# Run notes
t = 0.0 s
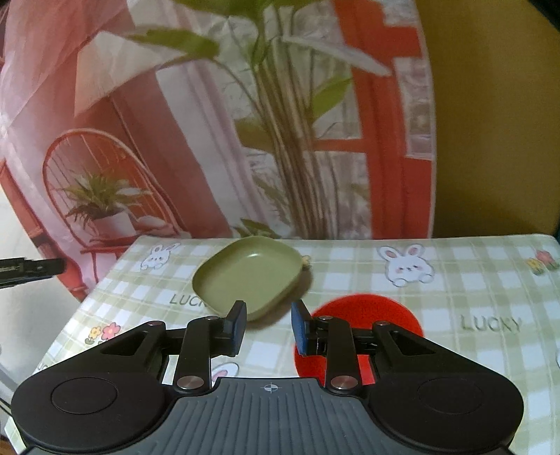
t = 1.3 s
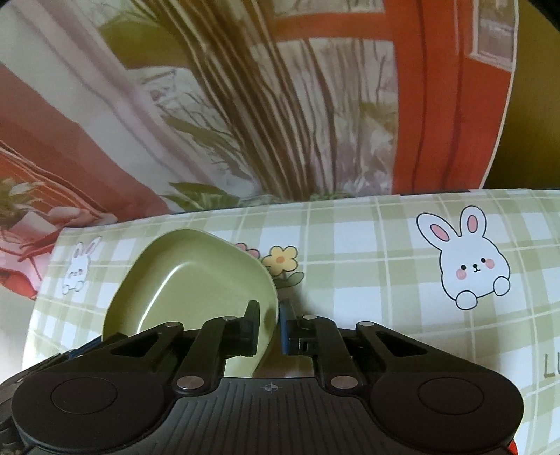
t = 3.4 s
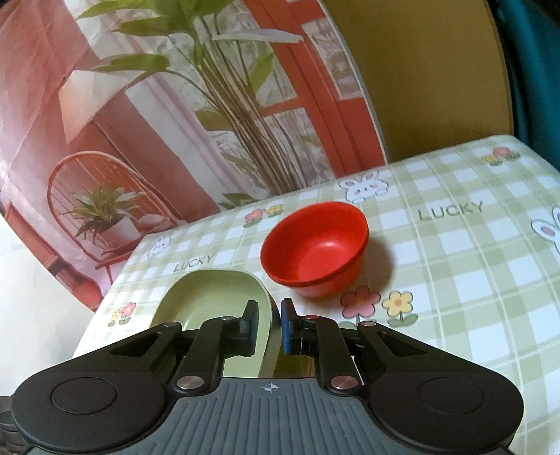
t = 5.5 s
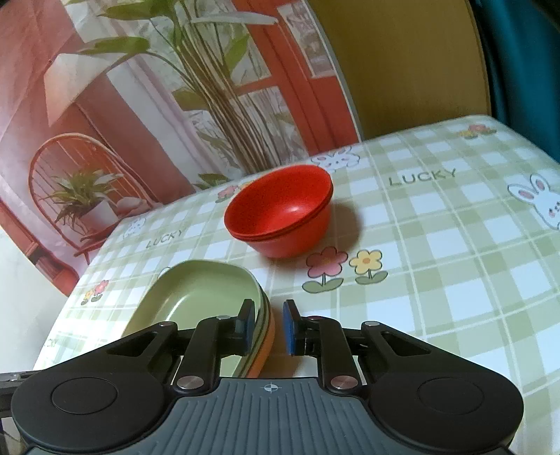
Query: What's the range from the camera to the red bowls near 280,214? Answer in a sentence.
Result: The red bowls near 280,214 sit about 315 mm away.
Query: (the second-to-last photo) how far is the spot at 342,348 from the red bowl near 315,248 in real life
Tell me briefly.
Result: Approximately 246 mm.
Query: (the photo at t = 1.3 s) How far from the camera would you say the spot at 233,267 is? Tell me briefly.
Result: 187 mm from the camera.
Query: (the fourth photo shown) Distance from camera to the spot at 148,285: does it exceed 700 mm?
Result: Nope.
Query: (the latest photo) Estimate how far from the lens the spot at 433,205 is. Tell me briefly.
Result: Around 236 mm.
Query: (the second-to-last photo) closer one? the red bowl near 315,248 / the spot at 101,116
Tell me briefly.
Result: The red bowl near 315,248, it seems.
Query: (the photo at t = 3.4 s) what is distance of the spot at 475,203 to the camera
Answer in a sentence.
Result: It's roughly 253 mm from the lens.
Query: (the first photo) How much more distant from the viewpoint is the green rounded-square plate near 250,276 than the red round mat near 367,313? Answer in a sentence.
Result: That's about 147 mm.
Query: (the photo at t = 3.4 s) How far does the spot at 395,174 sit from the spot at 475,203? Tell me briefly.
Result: approx 152 mm
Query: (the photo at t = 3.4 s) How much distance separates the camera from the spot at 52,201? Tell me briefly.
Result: Close to 589 mm.
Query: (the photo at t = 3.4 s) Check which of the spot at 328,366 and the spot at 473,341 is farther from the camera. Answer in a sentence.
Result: The farther one is the spot at 473,341.
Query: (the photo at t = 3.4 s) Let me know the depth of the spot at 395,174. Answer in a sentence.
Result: The camera is 379 mm from the spot at 395,174.
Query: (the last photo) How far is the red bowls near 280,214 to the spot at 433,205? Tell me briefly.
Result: About 178 mm.
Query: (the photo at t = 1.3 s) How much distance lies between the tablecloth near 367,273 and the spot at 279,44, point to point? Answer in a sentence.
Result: My estimate is 178 mm.
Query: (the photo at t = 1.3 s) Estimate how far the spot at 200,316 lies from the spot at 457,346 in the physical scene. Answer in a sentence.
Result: The distance is about 192 mm.
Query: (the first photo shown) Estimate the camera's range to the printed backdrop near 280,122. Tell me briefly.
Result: Approximately 355 mm.
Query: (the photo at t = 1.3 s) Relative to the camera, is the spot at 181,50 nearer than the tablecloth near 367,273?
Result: Yep.
